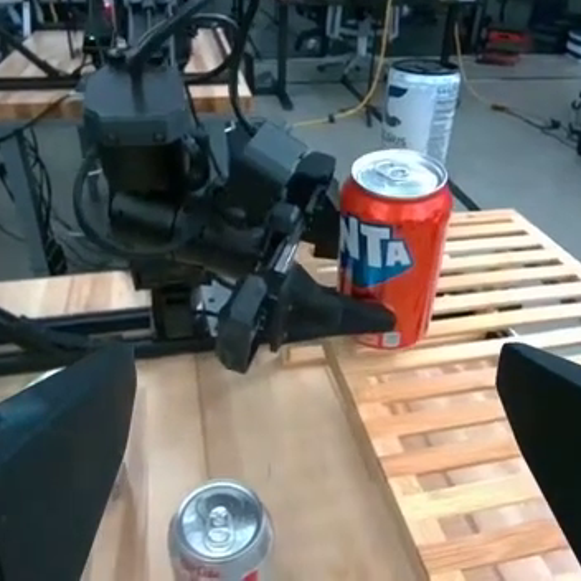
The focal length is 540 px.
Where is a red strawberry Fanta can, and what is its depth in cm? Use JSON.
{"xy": [393, 235], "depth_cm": 30.8}
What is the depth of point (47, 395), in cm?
8.0
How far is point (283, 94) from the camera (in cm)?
419.7
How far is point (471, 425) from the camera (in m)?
0.33
